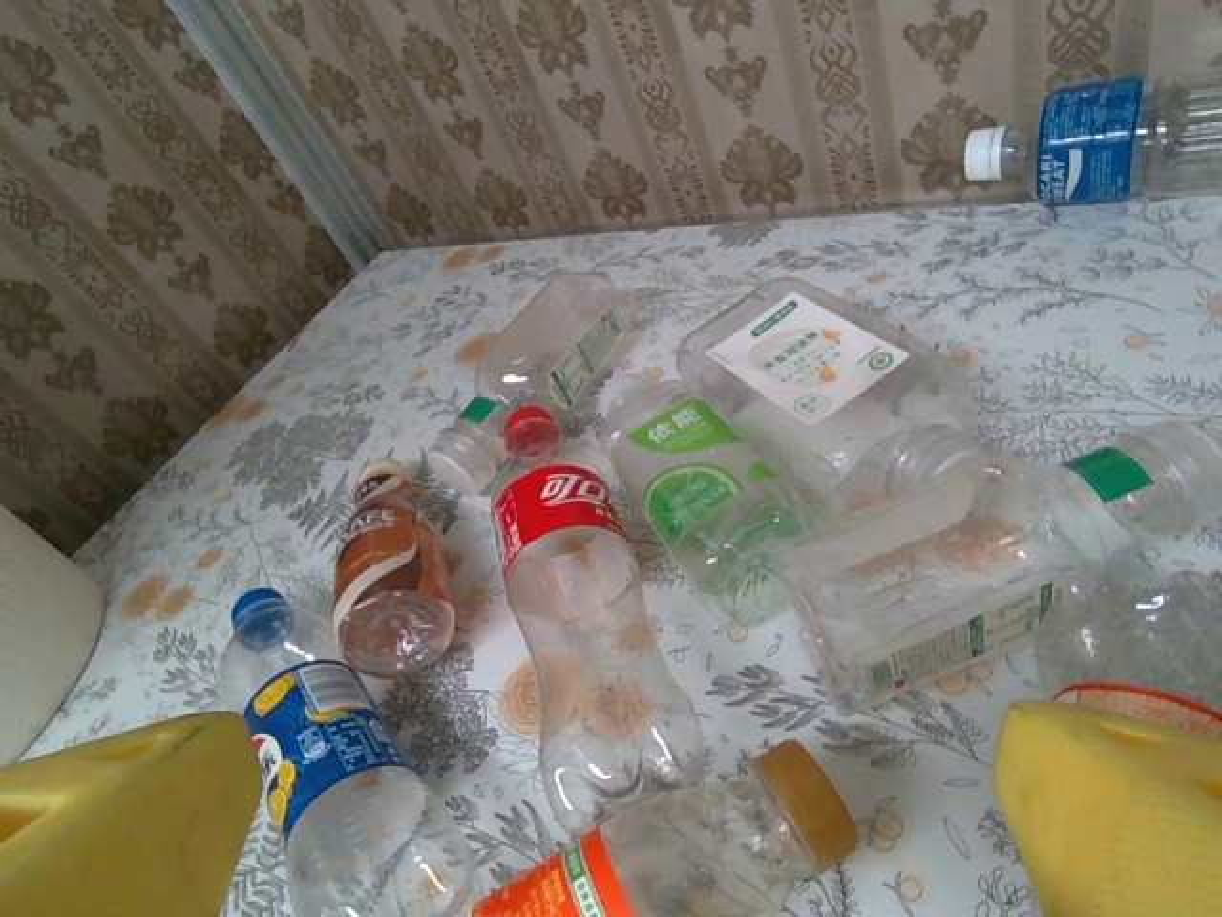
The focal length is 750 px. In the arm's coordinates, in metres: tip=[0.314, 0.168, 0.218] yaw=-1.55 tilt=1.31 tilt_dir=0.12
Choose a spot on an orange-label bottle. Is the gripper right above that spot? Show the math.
Orange-label bottle: at (650, 862)
Going straight down, the gripper lands: below the picture
Error right in the picture ~ -0.049 m
Error up in the picture ~ 0.042 m
Picture right, in the arm's axes = (cos(yaw), sin(yaw)) = (cos(-1.55), sin(-1.55)) = (0.021, -1.000)
Picture up, in the arm's axes = (-sin(yaw), cos(yaw)) = (1.000, 0.021)
Move = error right * picture right + error up * picture up = -0.049 * (0.021, -1.000) + 0.042 * (1.000, 0.021) = (0.041, 0.050) m
Target = tip + move = (0.314, 0.168) + (0.041, 0.050) = (0.355, 0.218) m
Length of the move = sqrt(0.041**2 + 0.050**2) = 0.065 m
Lined up (within 0.02 m)? 0.065 >= 0.02, so no
